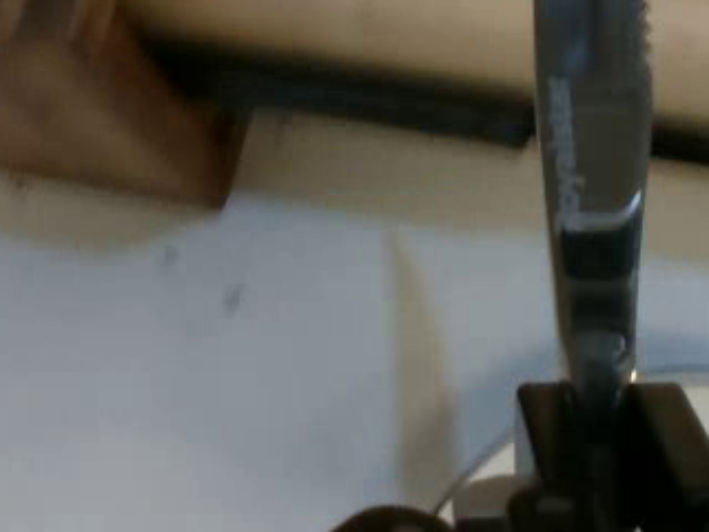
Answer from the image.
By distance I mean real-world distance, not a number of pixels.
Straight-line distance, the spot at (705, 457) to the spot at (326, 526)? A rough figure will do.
About 279 mm
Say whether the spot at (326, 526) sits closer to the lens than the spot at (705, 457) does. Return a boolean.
False
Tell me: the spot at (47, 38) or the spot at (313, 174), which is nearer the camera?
The spot at (47, 38)
